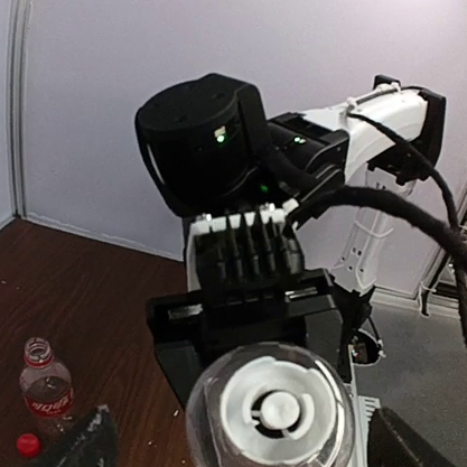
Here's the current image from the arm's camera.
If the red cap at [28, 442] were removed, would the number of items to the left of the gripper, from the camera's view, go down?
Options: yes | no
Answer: yes
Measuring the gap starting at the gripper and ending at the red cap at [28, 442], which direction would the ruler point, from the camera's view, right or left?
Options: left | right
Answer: left
